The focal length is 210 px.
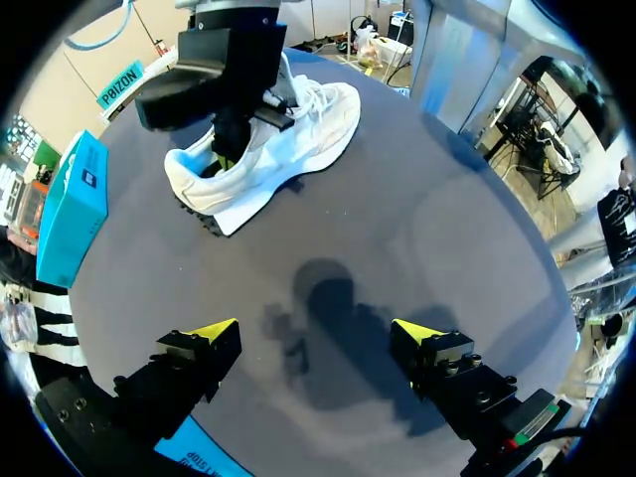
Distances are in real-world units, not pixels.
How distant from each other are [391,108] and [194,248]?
1.297 ft

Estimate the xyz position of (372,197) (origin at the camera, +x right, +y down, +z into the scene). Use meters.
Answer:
(0.072, -0.059, 0.258)

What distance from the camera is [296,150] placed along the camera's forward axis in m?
0.226

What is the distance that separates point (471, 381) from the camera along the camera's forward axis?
43mm

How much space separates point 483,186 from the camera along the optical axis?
253 millimetres

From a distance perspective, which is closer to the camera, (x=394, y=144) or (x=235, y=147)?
(x=235, y=147)

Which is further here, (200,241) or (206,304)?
(200,241)

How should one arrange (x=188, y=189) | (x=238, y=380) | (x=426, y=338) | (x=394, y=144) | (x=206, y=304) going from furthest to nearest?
1. (x=394, y=144)
2. (x=206, y=304)
3. (x=238, y=380)
4. (x=188, y=189)
5. (x=426, y=338)

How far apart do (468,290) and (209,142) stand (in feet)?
1.221

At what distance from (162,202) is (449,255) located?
17.56 inches

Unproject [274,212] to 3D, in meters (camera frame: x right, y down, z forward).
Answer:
(-0.053, -0.040, 0.262)

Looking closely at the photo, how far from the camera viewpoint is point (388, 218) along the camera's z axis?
249 mm

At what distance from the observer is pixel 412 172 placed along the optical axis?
10.43 inches

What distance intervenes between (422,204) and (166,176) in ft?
1.399

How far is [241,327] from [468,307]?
0.937 ft

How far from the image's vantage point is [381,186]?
0.858ft

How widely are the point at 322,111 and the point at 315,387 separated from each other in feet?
1.064

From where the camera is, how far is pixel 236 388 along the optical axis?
20.3 cm

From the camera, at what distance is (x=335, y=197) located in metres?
0.261

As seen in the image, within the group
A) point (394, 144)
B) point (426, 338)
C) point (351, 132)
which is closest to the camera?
point (426, 338)

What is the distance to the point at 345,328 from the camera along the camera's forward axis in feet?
0.716

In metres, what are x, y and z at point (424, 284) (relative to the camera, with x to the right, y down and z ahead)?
(0.130, 0.049, 0.224)
